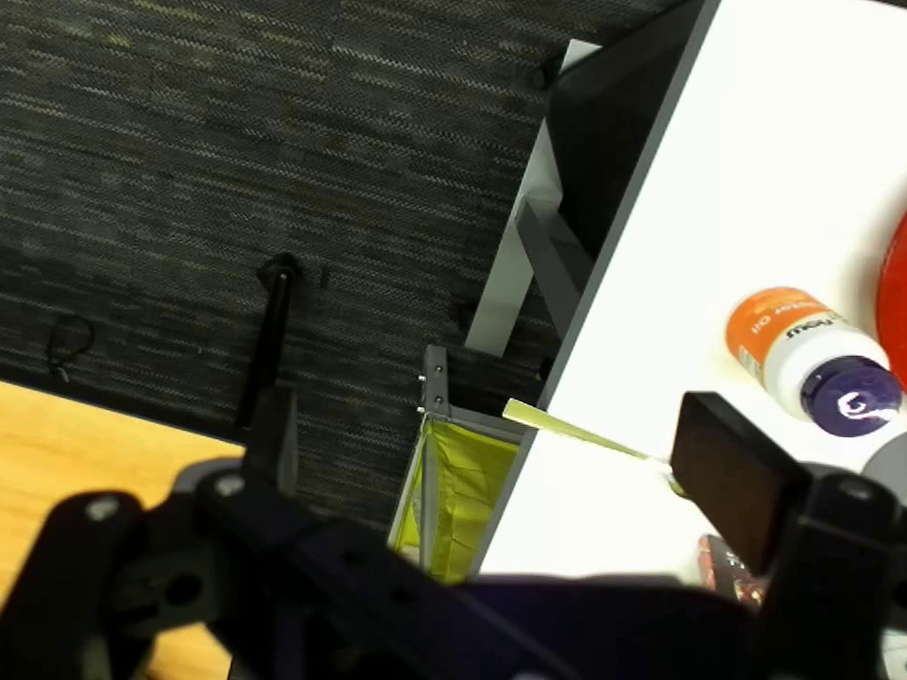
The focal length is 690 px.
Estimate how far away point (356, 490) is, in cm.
151.1
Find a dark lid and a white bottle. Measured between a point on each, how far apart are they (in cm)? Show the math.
Dark lid: pixel (851, 396), depth ≈ 40.9 cm
White bottle: pixel (803, 354), depth ≈ 42.2 cm
Offset in the image plane ≈ 3.2 cm
Depth offset = 42.2 - 40.9 = 1.3 cm
Total distance = √(offset in the image plane² + depth offset²) = √(3.2² + 1.3²) = 3.5 cm
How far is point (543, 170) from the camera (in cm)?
114.5
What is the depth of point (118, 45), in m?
1.193
